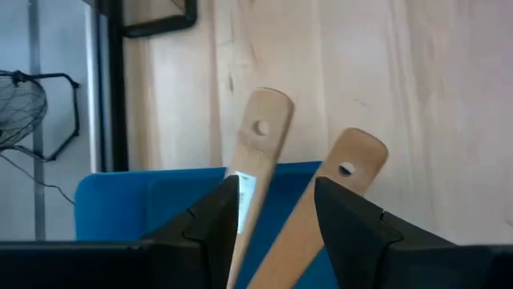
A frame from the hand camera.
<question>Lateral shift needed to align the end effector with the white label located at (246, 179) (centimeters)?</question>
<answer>1.6 left</answer>
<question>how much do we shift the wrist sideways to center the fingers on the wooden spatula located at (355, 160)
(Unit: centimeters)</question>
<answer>3.5 right</answer>
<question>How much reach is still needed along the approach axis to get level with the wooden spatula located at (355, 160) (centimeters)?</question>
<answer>1.4</answer>
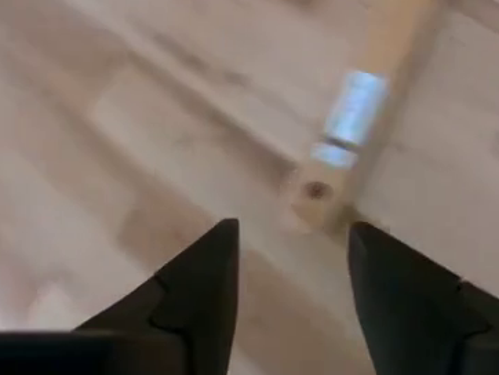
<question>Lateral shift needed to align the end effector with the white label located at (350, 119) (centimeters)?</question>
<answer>2.8 right</answer>
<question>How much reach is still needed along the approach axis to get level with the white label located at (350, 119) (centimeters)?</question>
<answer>9.3</answer>
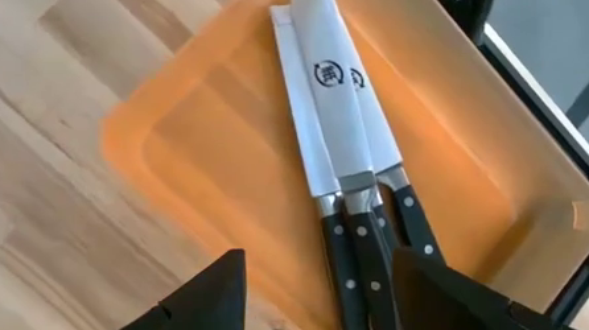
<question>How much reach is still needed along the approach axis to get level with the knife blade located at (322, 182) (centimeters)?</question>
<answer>16.2</answer>
